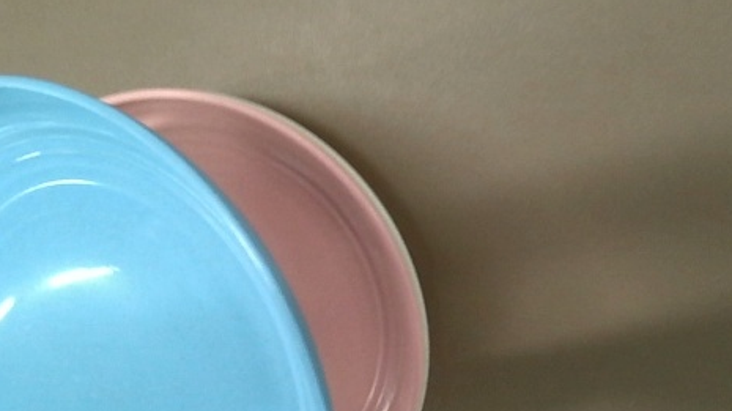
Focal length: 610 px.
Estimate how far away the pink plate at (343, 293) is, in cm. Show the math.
Actual span ≈ 14.7 cm
Edge pixels: (201, 92), (421, 408)
Span in pixels = √((421 - 201)² + (408 - 92)²) = 385 px
Distance = focal length × actual span / span in pixels = 610 × 14.7 / 385 = 23.3 cm
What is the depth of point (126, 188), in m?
0.161
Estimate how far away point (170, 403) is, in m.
0.173
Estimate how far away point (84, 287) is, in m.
0.172
